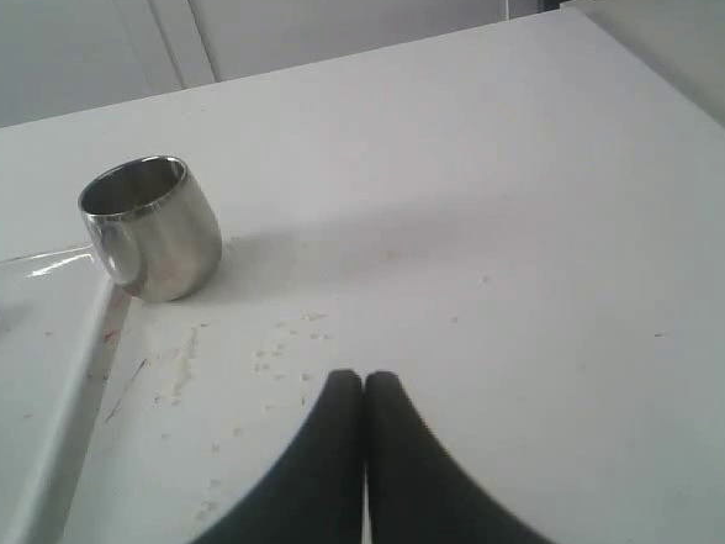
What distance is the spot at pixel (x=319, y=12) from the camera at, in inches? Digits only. 36.9
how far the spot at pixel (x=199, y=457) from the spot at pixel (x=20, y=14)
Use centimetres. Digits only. 83.9
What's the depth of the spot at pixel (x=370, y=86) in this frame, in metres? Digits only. 0.651
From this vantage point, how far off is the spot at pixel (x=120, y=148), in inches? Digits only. 25.1
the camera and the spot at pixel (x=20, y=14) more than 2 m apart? no
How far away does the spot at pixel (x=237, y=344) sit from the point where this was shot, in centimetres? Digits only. 37.6
